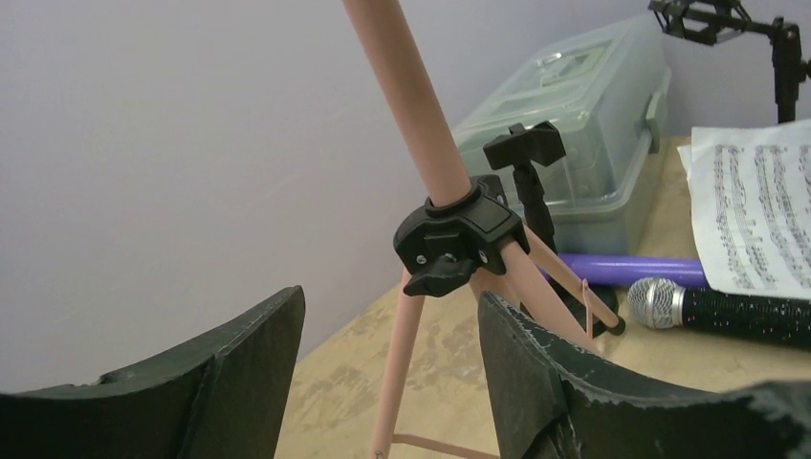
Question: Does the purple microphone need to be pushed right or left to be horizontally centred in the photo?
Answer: left

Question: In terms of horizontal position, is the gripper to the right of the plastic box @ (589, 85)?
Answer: nope

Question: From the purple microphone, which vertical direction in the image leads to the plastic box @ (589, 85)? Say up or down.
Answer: up

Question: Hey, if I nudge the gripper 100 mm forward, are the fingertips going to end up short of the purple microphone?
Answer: yep

